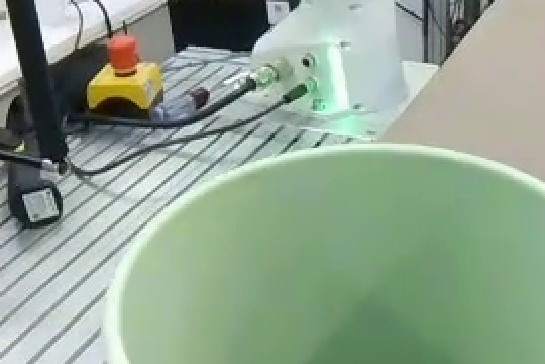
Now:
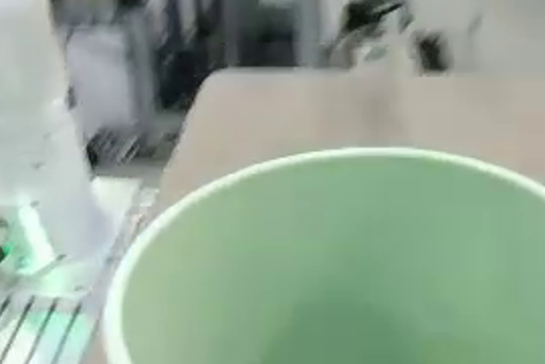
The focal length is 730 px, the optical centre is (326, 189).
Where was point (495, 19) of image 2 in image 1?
out of view
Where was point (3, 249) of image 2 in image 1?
[304, 85]
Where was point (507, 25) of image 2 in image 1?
out of view
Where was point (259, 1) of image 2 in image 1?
out of view
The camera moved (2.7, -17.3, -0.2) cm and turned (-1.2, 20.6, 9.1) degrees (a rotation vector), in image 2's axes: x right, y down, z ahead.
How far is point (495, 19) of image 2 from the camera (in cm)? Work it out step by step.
Match in image 1: out of view, so can't triangulate
Depth by eye ≈ 352.5 cm
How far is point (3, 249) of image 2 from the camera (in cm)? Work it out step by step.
Match in image 1: (304, 85)
Lens distortion: too large to triangulate
Depth by eye ≈ 77.3 cm
